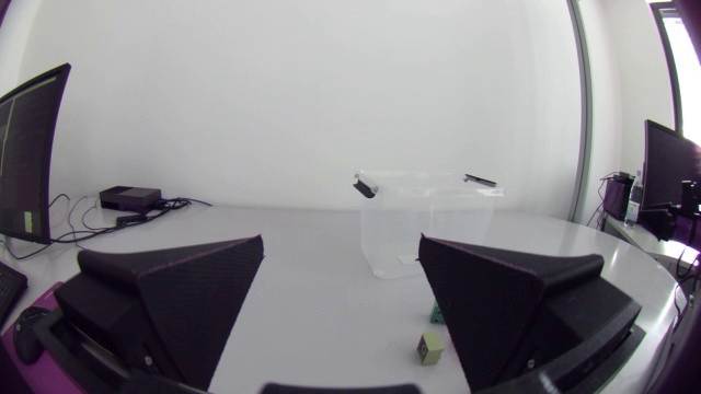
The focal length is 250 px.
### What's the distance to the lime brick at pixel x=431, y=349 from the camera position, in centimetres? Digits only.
21.7

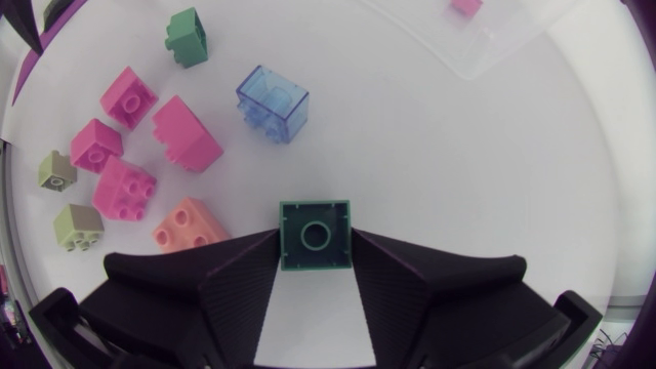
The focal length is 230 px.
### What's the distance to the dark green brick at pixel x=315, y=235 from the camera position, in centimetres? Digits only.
12.2

